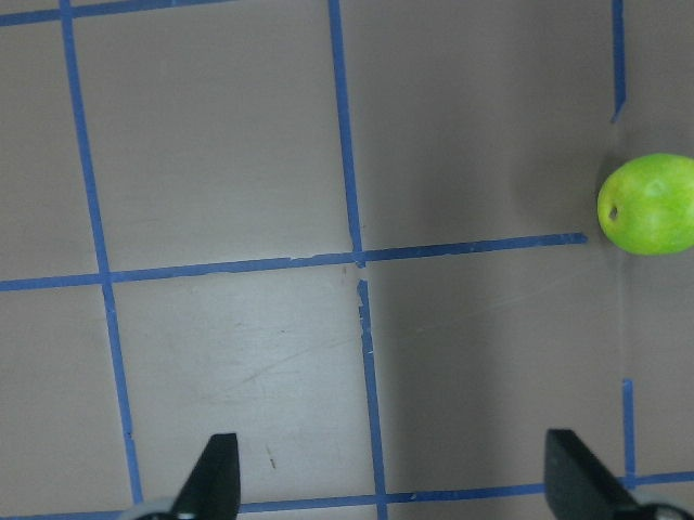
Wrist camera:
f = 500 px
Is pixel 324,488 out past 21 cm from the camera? yes
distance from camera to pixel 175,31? I'd say 44.5 cm.
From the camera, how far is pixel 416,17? Estimated at 43.7 cm.
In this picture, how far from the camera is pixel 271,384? The camera is 48.0 cm from pixel 271,384.
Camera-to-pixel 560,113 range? I'd estimate 44.2 cm.
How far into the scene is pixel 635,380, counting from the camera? 46.8 cm, roughly.
